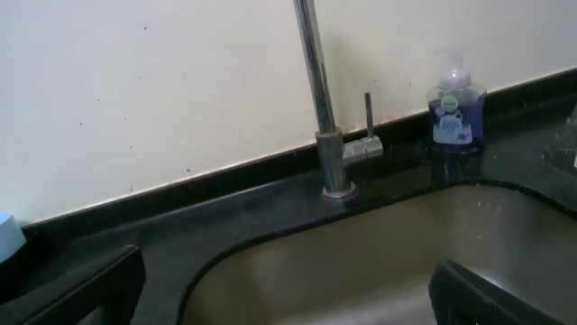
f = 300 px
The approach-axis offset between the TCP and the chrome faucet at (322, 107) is 0.32 m.
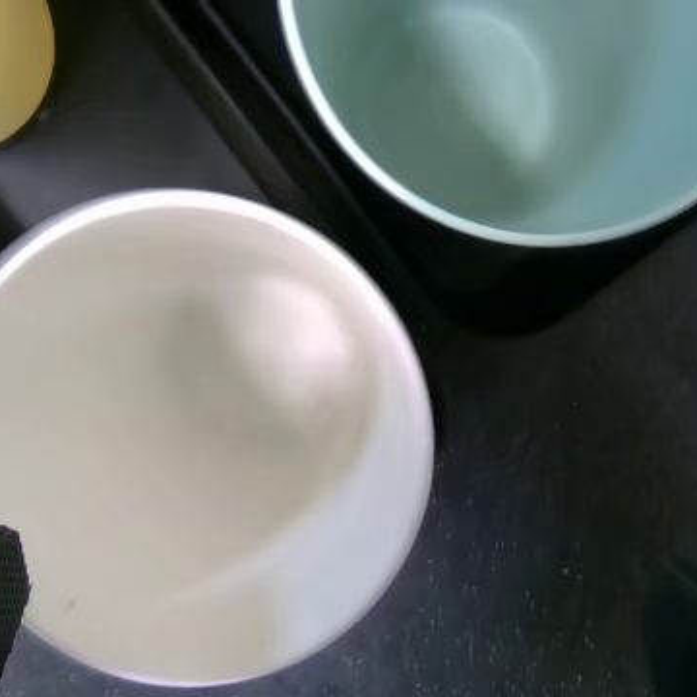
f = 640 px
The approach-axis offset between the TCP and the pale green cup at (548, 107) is 0.11 m.
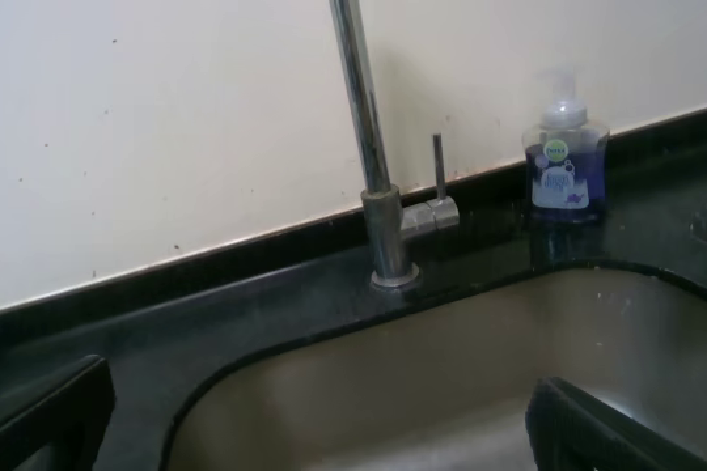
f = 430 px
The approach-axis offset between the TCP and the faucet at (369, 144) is 0.32 m.
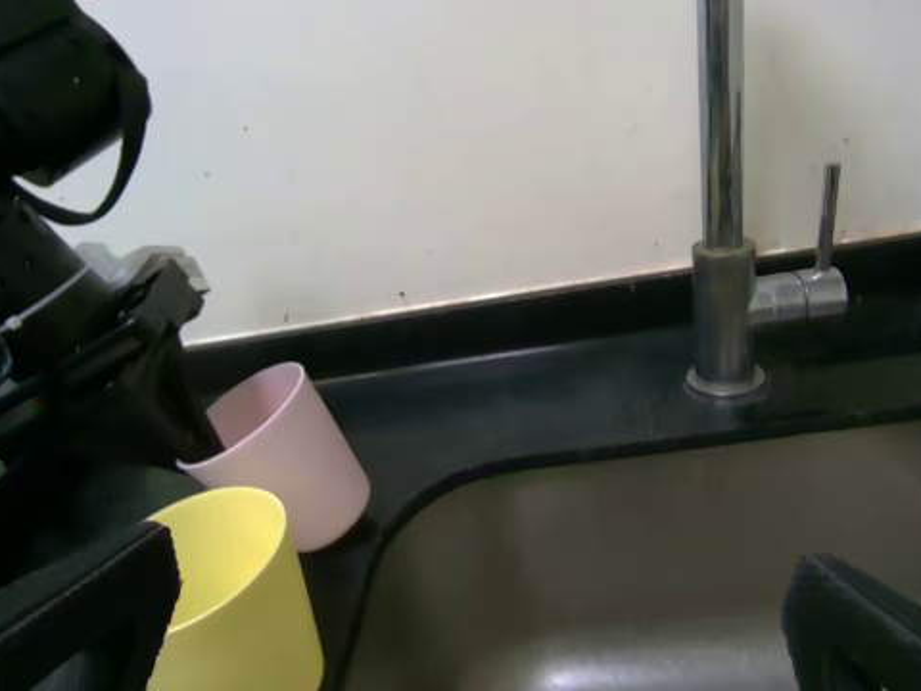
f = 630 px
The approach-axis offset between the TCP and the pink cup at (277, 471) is 0.17 m.
